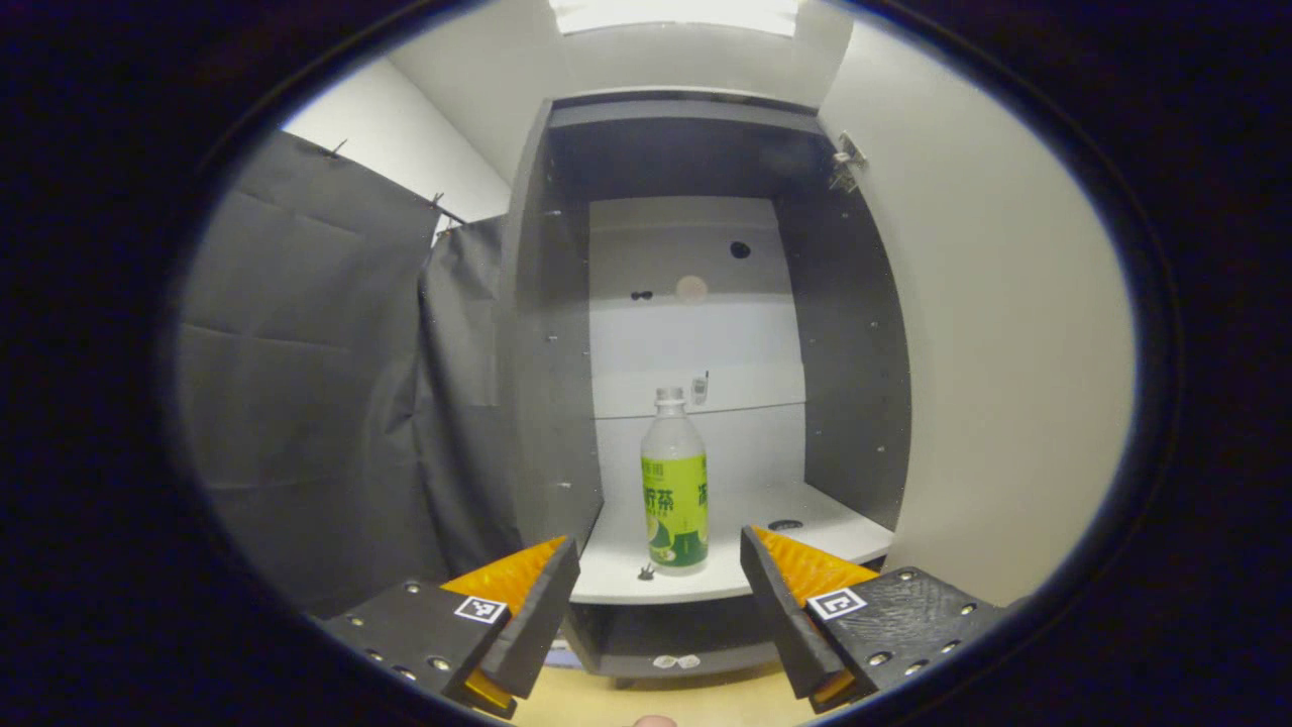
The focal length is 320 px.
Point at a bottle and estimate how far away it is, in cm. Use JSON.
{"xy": [673, 483], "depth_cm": 26.9}
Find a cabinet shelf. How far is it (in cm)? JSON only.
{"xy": [808, 515], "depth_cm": 35.8}
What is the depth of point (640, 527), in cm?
39.8
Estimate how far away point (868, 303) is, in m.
0.31
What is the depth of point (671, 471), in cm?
26.9
